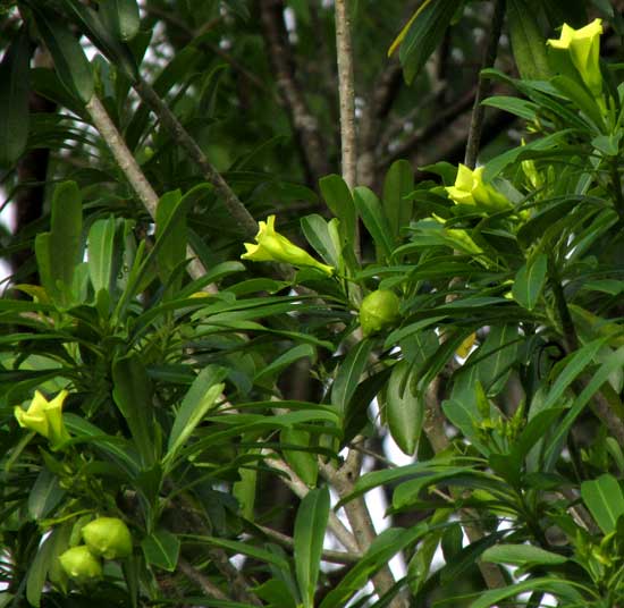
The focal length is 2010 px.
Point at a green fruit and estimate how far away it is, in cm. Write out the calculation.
Location: (108, 538)
Opposite edges: (83, 528), (131, 548)
Apparent size = sqrt((131 - 83)**2 + (548 - 528)**2) = 52 px
True size ~ 3.3 cm
Distance from the camera = focal length * true size / apparent size = 2010 * 3.3 / 52 = 127.6 cm
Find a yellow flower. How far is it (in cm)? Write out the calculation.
Location: (279, 248)
Opposite edges: (245, 243), (332, 270)
Apparent size = sqrt((332 - 245)**2 + (270 - 243)**2) = 91 px
True size ~ 6.5 cm
Distance from the camera = focal length * true size / apparent size = 2010 * 6.5 / 91 = 143.6 cm
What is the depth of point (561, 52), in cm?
129.7
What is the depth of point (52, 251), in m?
1.375
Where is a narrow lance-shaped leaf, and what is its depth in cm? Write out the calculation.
Location: (135, 403)
Opposite edges: (125, 356), (149, 464)
Apparent size = sqrt((149 - 125)**2 + (464 - 356)**2) = 111 px
True size ~ 7.3 cm
Distance from the camera = focal length * true size / apparent size = 2010 * 7.3 / 111 = 132.2 cm
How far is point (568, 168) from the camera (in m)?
1.350
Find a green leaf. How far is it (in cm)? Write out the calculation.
Location: (61, 243)
Opposite edges: (55, 300), (68, 182)
Apparent size = sqrt((68 - 55)**2 + (300 - 182)**2) = 119 px
True size ~ 8.1 cm
Distance from the camera = focal length * true size / apparent size = 2010 * 8.1 / 119 = 136.8 cm
